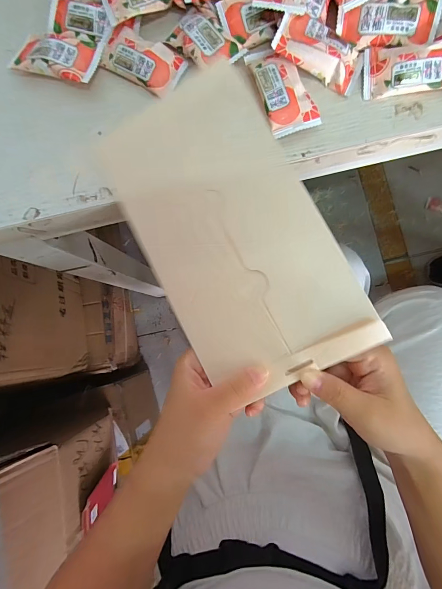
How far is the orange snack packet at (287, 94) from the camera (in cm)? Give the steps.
Edges: (266, 51), (298, 131)
Real size ≈ 6.9 cm
Apparent size = √((298 − 266)² + (131 − 51)²) = 86 px
Focal length ≈ 310 px
Distance = focal length × real size / apparent size = 310 × 6.9 / 86 = 24.9 cm
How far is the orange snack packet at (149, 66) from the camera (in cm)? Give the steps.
Edges: (108, 42), (179, 80)
Real size ≈ 6.6 cm
Apparent size = √((179 − 108)² + (80 − 42)²) = 81 px
Distance = focal length × real size / apparent size = 310 × 6.6 / 81 = 25.3 cm
